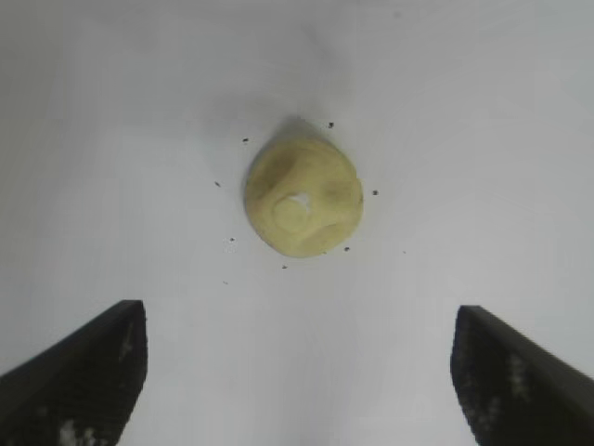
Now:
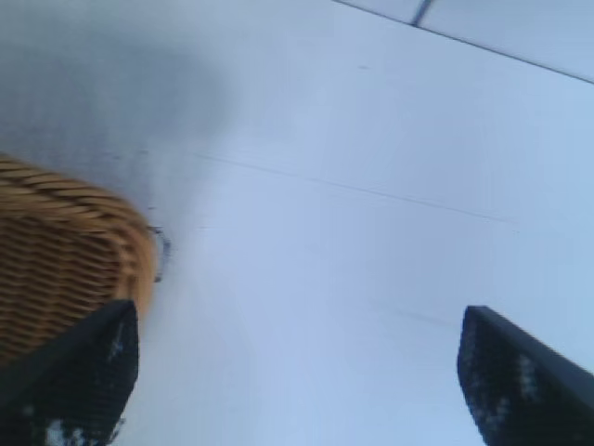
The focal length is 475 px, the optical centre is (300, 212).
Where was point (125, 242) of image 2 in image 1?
out of view
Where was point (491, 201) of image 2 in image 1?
out of view
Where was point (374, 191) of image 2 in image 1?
out of view
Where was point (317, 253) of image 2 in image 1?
out of view
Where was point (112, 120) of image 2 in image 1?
out of view
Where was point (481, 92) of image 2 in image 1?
out of view
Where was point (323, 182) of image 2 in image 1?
out of view
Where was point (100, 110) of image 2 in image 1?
out of view
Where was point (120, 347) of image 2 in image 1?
on the gripper
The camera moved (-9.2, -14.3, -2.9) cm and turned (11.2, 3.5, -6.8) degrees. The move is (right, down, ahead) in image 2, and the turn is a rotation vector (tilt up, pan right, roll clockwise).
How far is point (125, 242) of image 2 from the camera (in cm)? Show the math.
In image 1: out of view, so can't triangulate
Depth by eye ≈ 27.6 cm
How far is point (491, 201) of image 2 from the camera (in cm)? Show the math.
In image 1: out of view, so can't triangulate
Depth by eye ≈ 29.6 cm
